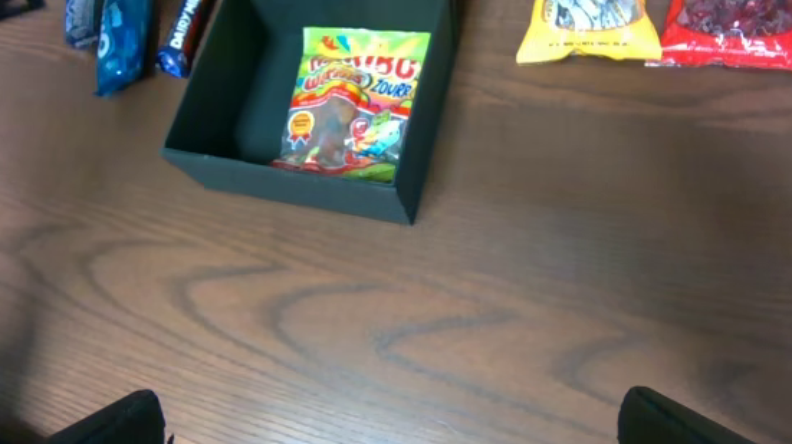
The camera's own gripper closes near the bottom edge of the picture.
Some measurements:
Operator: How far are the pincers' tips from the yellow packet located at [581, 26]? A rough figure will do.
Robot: Roughly 16 inches
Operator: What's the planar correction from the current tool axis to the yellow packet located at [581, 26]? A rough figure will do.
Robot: Right 6 inches and up 3 inches
